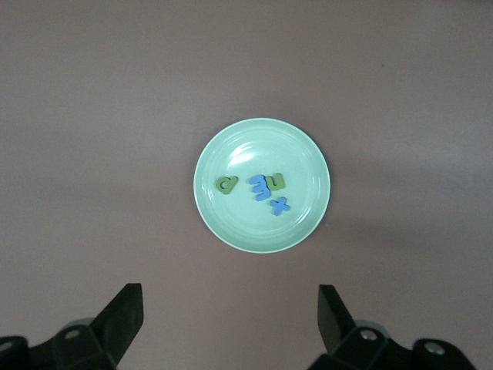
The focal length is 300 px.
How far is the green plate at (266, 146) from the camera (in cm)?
44.0
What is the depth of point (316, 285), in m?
0.477
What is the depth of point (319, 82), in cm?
43.6
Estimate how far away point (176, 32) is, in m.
0.449
